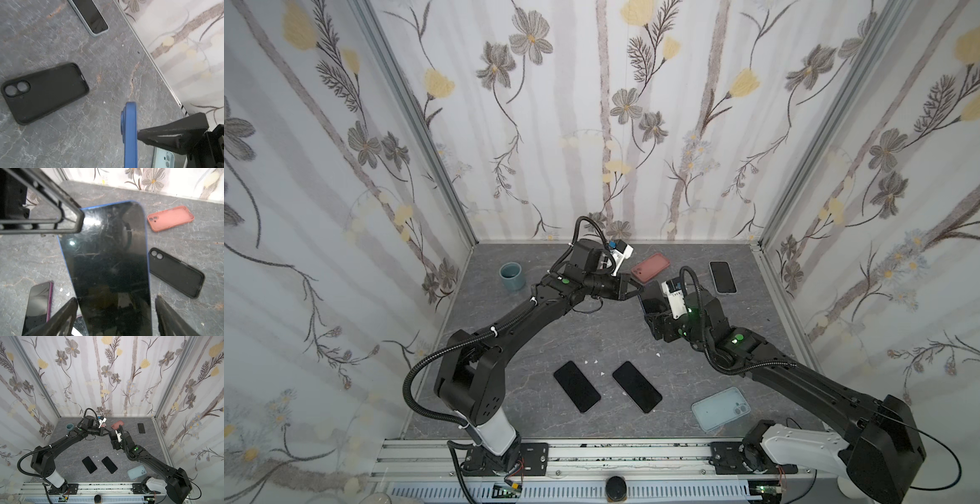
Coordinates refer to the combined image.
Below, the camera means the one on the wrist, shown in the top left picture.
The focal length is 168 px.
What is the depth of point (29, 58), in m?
0.315
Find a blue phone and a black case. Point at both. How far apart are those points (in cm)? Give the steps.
Blue phone: at (130, 159), depth ~ 9.2 cm
Black case: at (46, 91), depth ~ 31.3 cm
Difference across the image ~ 16.0 cm
Depth difference = 31.3 - 9.2 = 22.1 cm
Total distance = sqrt(difference across the image**2 + depth difference**2) = sqrt(16.0**2 + 22.1**2) = 27.3 cm
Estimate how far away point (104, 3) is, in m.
0.539
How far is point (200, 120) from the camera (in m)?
0.195
